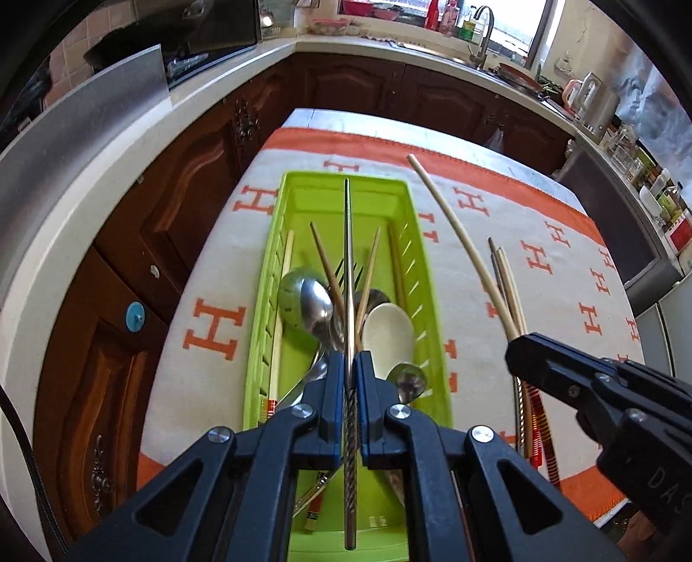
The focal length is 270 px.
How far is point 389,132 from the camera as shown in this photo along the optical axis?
1.272ft

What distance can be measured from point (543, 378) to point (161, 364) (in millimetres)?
244

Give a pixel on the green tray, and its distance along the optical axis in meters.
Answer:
(420,287), 0.191 meters

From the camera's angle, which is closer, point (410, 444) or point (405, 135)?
point (410, 444)

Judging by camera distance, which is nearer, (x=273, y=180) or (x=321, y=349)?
(x=321, y=349)

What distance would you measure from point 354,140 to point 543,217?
327mm

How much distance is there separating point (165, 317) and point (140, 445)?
23.0 centimetres

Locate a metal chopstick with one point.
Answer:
[347,268]

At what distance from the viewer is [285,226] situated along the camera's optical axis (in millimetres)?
225

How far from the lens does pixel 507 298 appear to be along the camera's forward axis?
236 millimetres

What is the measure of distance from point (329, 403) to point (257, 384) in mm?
79

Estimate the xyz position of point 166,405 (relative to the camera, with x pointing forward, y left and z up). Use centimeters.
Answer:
(15.5, 13.4, -8.5)

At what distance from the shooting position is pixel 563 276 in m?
0.271

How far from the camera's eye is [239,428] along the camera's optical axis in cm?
15.7

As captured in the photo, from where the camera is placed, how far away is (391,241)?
252mm

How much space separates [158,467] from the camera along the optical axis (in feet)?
0.420

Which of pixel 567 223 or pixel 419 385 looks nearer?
pixel 419 385

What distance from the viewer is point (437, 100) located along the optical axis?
680 mm

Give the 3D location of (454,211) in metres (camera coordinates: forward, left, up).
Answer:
(0.294, -0.134, 0.100)
